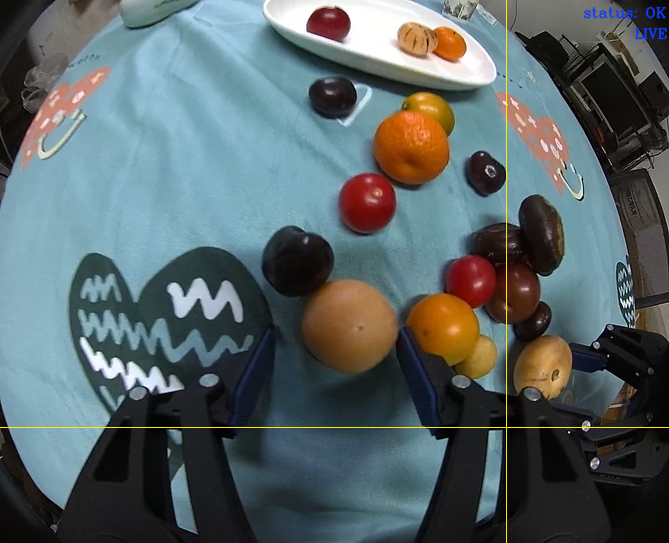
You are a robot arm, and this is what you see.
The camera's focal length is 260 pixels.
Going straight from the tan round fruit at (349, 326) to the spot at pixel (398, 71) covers 174 mm.
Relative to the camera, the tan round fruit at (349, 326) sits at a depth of 103 mm.
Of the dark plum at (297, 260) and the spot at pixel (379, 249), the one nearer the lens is the dark plum at (297, 260).
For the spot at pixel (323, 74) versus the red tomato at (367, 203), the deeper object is the spot at pixel (323, 74).
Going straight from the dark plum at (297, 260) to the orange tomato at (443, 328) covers 72 mm.
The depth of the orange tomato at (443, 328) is 108 mm.
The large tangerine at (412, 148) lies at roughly 123 mm from the camera.
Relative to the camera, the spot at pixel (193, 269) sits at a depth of 119 mm.
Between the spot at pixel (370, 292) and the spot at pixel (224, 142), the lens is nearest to the spot at pixel (370, 292).
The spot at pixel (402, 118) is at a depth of 122 mm.
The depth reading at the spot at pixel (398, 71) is 143 mm.
